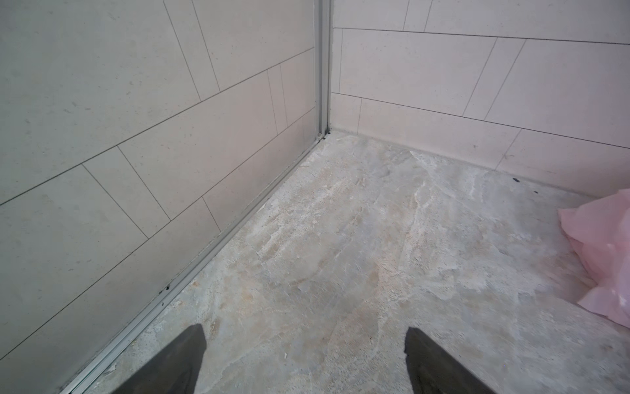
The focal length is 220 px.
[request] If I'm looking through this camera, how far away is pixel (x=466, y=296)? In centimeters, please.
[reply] It's 27.8 centimeters away.
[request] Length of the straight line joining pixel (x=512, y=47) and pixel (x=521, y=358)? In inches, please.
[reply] I get 16.2 inches.
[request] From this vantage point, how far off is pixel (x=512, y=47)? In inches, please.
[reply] I'd estimate 13.6 inches.
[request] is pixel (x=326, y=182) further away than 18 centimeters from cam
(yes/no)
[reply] yes
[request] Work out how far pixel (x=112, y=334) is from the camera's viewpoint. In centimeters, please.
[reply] Approximately 30.3 centimeters.
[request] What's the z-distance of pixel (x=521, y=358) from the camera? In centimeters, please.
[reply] Close to 23.3 centimeters.
